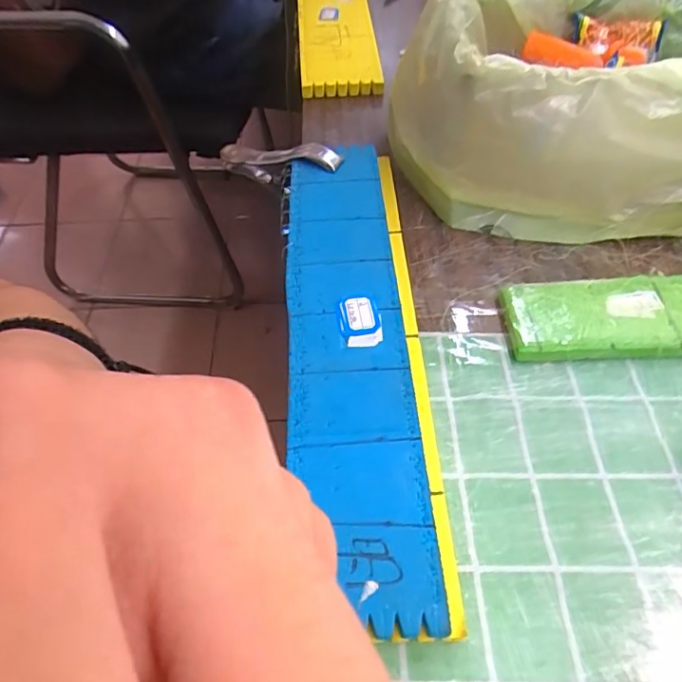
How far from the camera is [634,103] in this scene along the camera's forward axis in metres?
0.33

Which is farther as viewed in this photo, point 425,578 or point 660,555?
point 660,555

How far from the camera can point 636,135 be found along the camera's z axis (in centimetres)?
34.4

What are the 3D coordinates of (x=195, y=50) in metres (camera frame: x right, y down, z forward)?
(-0.240, -0.478, 0.853)

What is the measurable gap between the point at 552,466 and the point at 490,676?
11.0 cm

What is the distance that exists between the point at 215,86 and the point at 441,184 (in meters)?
0.68

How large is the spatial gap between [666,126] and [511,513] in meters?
0.26

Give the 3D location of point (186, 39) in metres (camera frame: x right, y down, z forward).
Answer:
(-0.251, -0.491, 0.843)

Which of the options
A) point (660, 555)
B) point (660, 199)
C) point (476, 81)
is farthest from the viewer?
point (660, 199)

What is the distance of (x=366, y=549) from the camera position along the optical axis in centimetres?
24.8

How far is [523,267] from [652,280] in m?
0.08

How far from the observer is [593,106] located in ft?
1.09

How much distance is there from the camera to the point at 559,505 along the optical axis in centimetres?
28.5

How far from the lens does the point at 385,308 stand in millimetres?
332

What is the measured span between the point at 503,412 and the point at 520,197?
0.17m

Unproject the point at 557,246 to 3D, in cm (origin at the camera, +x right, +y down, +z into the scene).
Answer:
(15.9, -7.0, 39.8)

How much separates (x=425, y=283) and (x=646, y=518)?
0.623ft

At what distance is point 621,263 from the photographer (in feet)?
1.27

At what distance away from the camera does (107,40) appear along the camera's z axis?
732 millimetres

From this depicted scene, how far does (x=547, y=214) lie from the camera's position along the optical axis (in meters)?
0.40

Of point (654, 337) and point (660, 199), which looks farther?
point (660, 199)

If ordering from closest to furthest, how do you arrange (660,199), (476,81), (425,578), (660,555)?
1. (425,578)
2. (660,555)
3. (476,81)
4. (660,199)

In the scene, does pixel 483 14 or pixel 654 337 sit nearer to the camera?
pixel 654 337
